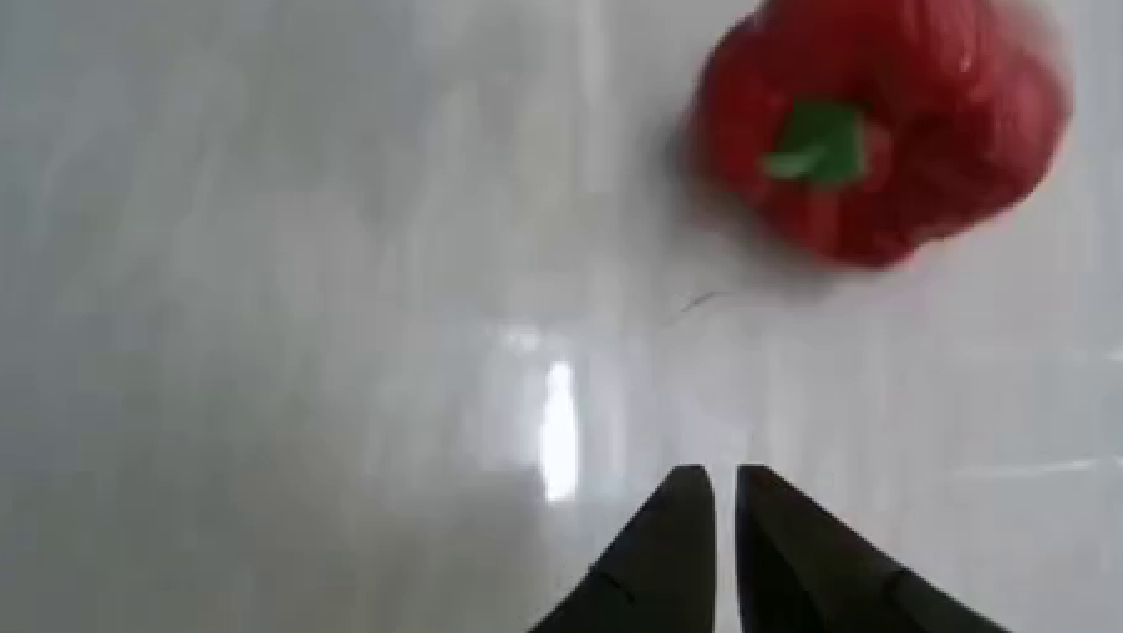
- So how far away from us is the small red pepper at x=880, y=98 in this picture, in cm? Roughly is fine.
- roughly 16cm
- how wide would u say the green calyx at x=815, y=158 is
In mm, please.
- roughly 17mm
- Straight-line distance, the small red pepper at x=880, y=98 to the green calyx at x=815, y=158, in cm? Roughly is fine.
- roughly 2cm
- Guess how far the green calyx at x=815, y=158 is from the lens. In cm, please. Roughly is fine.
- roughly 17cm
